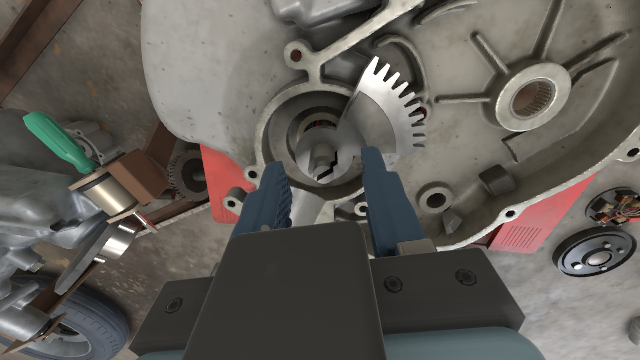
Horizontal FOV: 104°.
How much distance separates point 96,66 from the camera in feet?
1.404

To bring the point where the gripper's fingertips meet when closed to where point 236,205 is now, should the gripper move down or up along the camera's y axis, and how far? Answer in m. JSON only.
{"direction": "down", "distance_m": 0.027}

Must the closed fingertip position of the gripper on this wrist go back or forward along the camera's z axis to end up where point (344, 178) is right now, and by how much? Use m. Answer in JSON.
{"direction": "forward", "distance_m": 0.065}

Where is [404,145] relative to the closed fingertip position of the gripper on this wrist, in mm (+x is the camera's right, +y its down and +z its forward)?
(56, -20, 19)

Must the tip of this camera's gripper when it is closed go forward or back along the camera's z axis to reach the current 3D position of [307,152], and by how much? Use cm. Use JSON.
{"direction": "forward", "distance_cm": 2.3}

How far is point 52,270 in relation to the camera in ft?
2.410

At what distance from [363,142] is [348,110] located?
2.5cm

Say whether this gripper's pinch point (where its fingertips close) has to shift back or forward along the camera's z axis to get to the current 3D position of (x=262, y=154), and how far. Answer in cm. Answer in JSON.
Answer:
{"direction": "forward", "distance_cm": 3.5}

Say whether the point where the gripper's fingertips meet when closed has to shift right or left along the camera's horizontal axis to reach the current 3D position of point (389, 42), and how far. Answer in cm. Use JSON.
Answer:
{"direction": "right", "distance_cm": 4.2}

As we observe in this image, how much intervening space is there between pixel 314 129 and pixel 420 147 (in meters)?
0.076

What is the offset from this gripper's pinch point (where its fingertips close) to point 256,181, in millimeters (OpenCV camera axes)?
(-55, 6, 48)

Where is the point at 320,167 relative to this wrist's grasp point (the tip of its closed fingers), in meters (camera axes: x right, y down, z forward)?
(-0.002, -0.003, -0.001)

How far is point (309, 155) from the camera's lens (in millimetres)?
183

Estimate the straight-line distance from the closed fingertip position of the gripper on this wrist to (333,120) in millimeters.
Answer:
63

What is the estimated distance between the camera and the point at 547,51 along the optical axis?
179mm

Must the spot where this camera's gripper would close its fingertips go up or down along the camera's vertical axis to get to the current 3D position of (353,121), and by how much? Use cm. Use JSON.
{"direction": "up", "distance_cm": 3.4}

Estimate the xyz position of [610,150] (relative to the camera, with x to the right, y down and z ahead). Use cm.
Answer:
(20.7, -2.1, 18.0)

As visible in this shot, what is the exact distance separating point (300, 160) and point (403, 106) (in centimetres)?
7.9

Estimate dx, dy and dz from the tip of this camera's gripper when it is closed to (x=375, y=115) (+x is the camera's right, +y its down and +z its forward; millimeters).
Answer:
(33, -38, 6)

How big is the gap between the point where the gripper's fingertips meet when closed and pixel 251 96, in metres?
0.095
